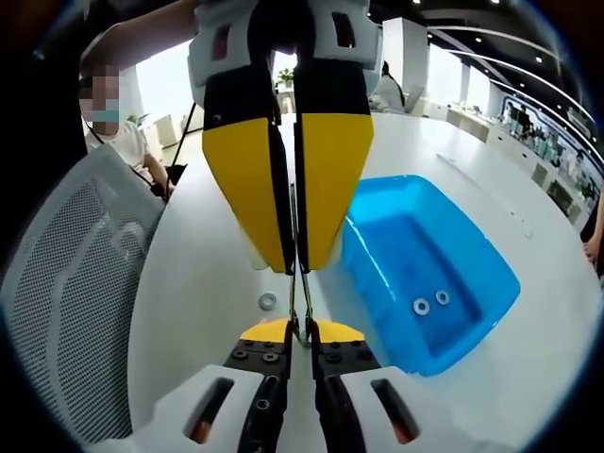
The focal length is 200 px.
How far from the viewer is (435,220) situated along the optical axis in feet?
0.59

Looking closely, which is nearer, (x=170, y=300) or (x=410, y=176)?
(x=170, y=300)

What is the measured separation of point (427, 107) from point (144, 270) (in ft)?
12.91

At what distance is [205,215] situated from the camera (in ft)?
0.79

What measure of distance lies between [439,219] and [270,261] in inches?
7.55

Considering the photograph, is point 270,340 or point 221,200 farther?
point 221,200

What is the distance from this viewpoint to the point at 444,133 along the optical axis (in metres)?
0.56

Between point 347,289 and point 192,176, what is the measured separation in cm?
34.5

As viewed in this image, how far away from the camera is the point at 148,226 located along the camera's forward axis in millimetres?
234

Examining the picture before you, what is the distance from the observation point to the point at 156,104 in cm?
276.4

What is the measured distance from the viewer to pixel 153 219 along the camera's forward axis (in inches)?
9.63

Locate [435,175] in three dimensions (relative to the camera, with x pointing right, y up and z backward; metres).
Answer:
(0.244, 0.104, -0.302)

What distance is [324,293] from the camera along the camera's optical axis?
158 mm

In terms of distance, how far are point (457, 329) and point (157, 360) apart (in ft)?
0.83

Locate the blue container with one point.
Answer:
(373, 255)

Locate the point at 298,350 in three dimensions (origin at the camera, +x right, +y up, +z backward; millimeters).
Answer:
(-4, -85, -125)

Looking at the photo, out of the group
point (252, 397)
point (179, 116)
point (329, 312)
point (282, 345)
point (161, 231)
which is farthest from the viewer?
point (179, 116)

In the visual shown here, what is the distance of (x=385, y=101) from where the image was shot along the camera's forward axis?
1.63m
